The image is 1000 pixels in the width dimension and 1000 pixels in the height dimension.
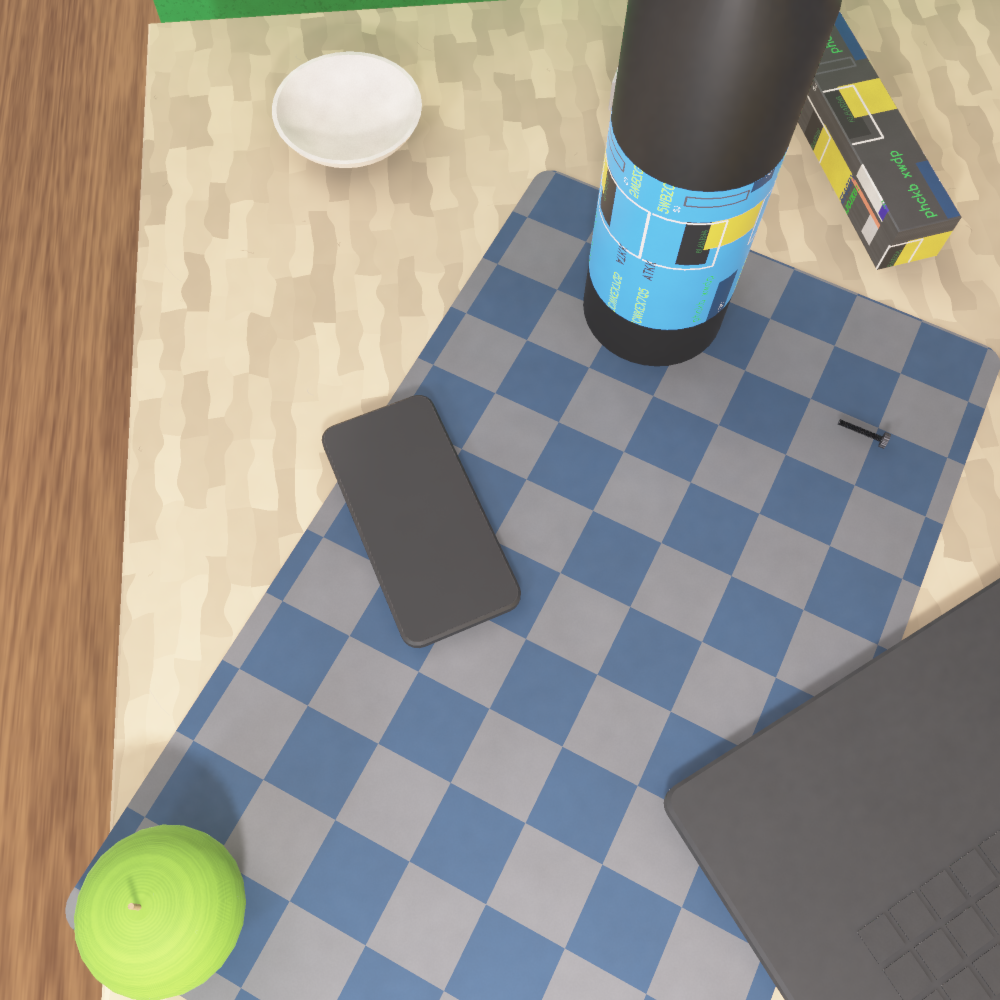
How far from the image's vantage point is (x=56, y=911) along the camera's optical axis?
3.908ft

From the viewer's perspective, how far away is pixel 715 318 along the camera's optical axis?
587 millimetres

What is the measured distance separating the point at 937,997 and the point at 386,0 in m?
0.784

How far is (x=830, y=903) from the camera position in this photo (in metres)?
0.478

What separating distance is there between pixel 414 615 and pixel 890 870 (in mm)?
268

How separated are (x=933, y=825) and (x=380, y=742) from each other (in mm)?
279

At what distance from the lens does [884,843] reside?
1.607 feet

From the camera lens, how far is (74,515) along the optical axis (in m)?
1.400

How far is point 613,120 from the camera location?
1.585ft

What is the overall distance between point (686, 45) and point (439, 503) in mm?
269

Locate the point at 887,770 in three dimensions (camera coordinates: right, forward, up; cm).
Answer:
(19.5, 50.4, -13.6)

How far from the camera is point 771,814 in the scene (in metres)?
0.495

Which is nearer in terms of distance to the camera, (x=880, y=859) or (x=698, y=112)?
(x=698, y=112)

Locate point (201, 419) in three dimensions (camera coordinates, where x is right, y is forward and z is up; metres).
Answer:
(-0.178, 0.596, 0.048)

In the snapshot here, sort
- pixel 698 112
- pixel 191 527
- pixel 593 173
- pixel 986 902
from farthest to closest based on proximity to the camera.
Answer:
pixel 593 173 > pixel 191 527 > pixel 986 902 > pixel 698 112

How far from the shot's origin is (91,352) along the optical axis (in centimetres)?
150.8

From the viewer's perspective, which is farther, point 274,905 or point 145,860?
point 274,905
